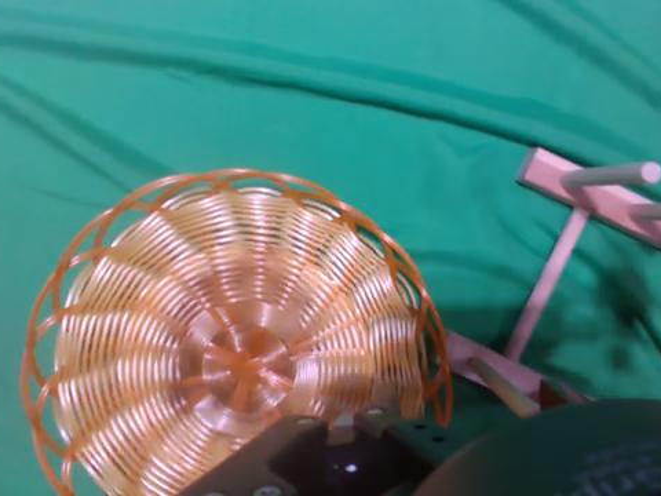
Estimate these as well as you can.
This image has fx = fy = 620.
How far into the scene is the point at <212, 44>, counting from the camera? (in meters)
0.346

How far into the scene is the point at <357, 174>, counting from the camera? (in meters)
0.353

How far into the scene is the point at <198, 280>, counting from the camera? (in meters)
0.346

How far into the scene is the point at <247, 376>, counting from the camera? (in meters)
0.352

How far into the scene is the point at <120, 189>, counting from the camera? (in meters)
0.353

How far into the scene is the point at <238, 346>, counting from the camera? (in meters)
0.352

